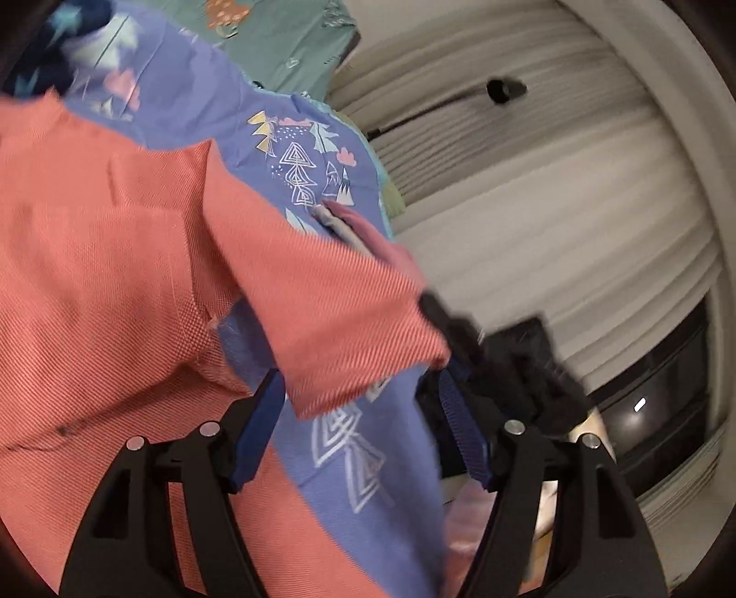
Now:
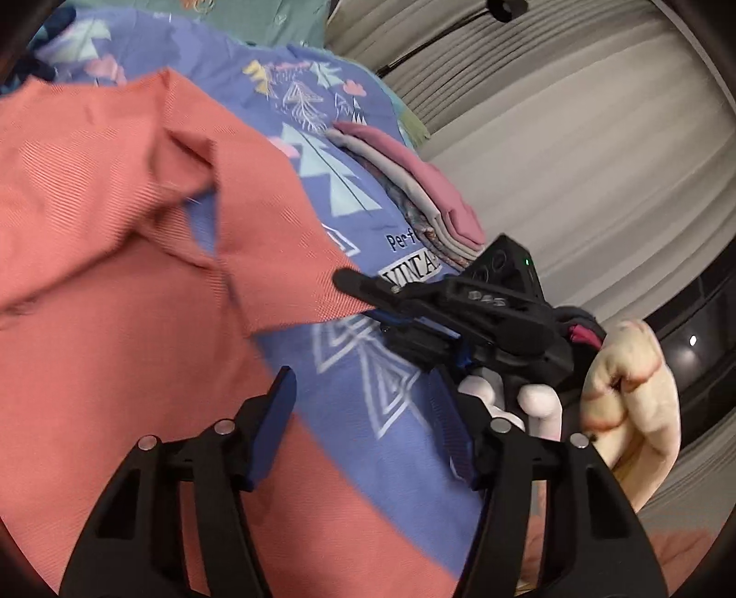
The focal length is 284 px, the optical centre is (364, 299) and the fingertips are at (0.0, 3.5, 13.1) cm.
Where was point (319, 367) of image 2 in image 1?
[315, 462]
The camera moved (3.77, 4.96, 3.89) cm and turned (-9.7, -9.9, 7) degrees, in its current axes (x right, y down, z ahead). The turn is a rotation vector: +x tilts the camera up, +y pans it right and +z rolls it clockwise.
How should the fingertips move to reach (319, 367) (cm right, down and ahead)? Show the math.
Same point in image 1: (315, 462)
Lens distortion: significant, but it mostly cancels in the depth
Without the rotation = (315, 462) rotated by (9.7, 9.9, -7) degrees = (382, 404)
Shift in x = 382 - 319 = 63 px
Pixels from centre = 382 - 364 = 18 px
Depth = (focal length × move right - pixels from centre × move ahead) / shift = (284 × 3.77 - 18 × 3.89) / 63 = (1070.68 - 70.02) / 63 = 1000.66 / 63 = 15.9 cm
Right of the camera = (x - centre x) × depth / focal length = (319 - 364) × 15.9 / 284 = -2.5 cm
Down from the camera = (y - centre y) × depth / focal length = (367 - 299) × 15.9 / 284 = 3.8 cm
Offset = (right, down, depth) - fingertips = (-2.5, 3.8, 15.9) - (0.0, 3.5, 13.1) = (-2.5, 0.3, 2.8) cm
Is that point where the fingertips would close? no
